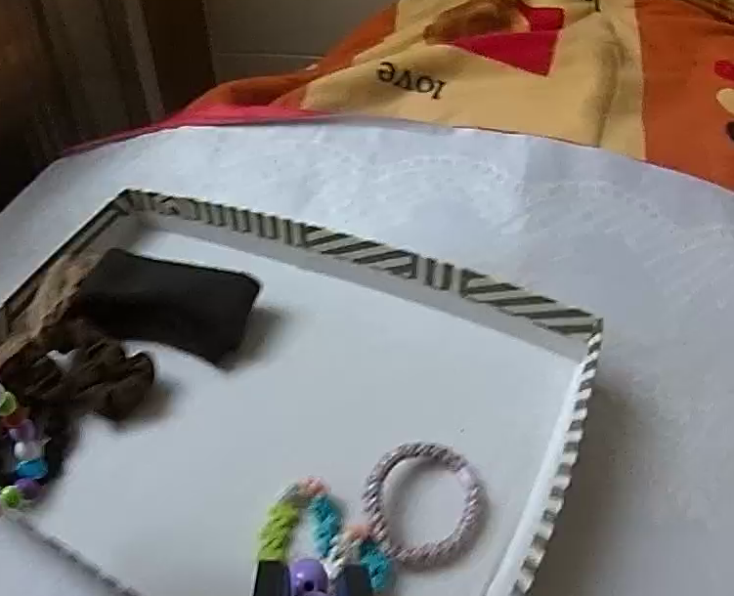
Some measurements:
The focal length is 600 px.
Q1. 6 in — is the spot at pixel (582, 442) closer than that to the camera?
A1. No

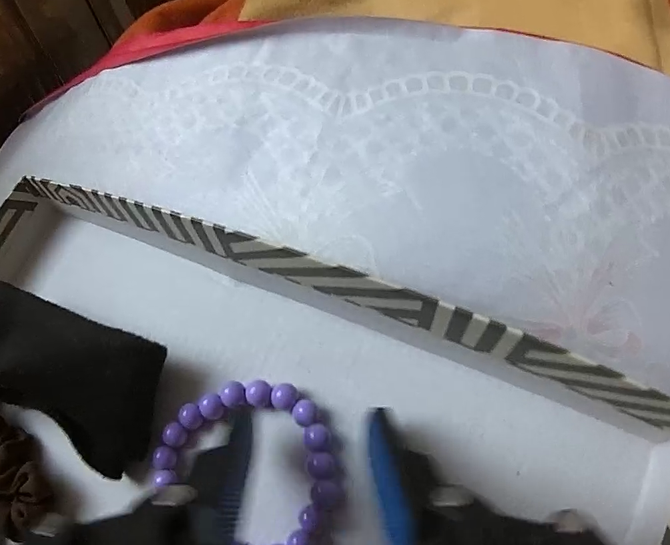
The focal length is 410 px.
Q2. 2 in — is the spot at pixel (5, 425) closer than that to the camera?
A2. No

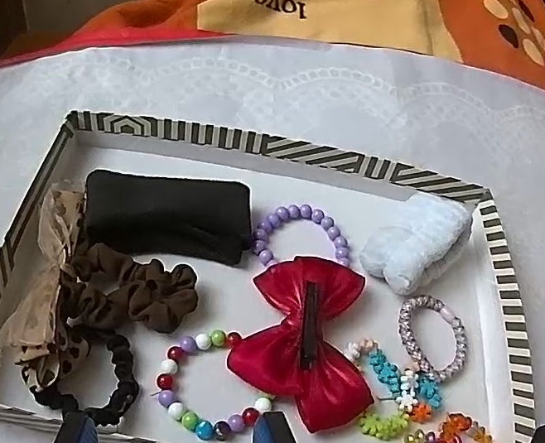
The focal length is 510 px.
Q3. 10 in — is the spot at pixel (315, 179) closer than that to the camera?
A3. No

